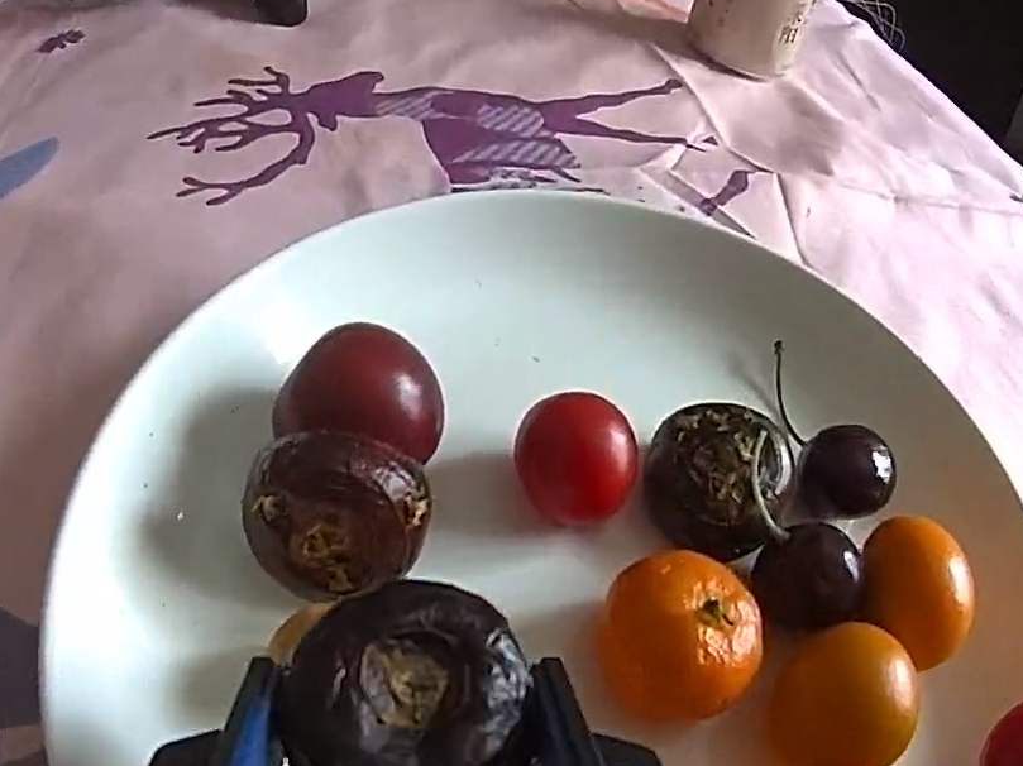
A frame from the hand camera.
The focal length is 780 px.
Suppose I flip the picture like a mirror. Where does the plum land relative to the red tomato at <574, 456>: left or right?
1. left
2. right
2
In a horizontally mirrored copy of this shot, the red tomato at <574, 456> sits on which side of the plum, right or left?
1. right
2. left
2
